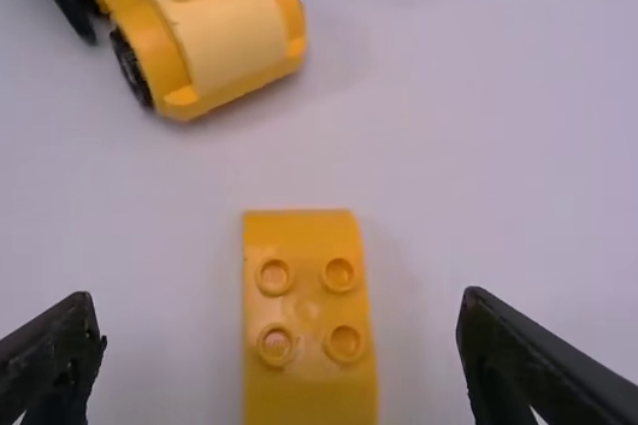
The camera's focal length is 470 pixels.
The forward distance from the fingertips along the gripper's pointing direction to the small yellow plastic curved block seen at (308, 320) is 0.011 metres.
